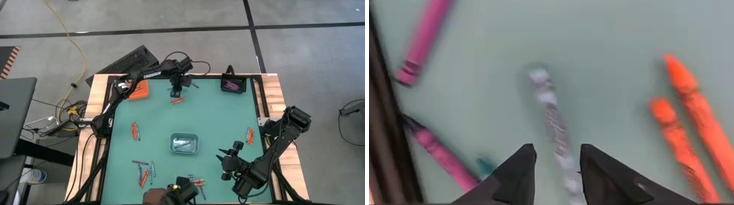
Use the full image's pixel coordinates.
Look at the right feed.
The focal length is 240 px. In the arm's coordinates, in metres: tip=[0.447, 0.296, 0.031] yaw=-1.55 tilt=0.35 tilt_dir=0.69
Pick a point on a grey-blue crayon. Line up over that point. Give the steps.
Grey-blue crayon: at (554, 130)
Going straight down, the gripper lands at: (560, 150)
Offset right in the picture ≈ -0.003 m
Offset up in the picture ≈ 0.011 m
Picture right, in the arm's axes = (cos(yaw), sin(yaw)) = (cos(-1.55), sin(-1.55)) = (0.021, -1.000)
Picture up, in the arm's axes = (-sin(yaw), cos(yaw)) = (1.000, 0.021)
Move = offset right * picture right + offset up * picture up = -0.003 * (0.021, -1.000) + 0.011 * (1.000, 0.021) = (0.011, 0.003) m
New position = tip + move = (0.447, 0.296) + (0.011, 0.003) = (0.458, 0.299) m
Distance to move = sqrt(0.011^2 + 0.003^2) = 0.011 m
Already lined up (within 0.02 m)? 0.011 < 0.02, so yes
